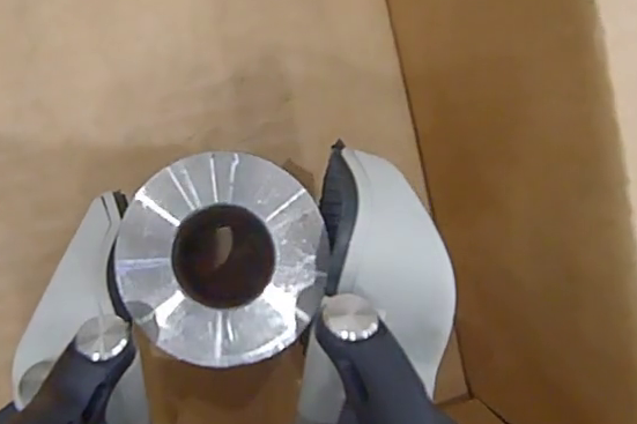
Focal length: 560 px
**Ignore everything else; how wide is the silver bushing? Reply in plain English.**
Something like 3.8 centimeters.

**What's the depth to the silver bushing? Reply in plain English.**
Estimated at 10.0 centimeters.

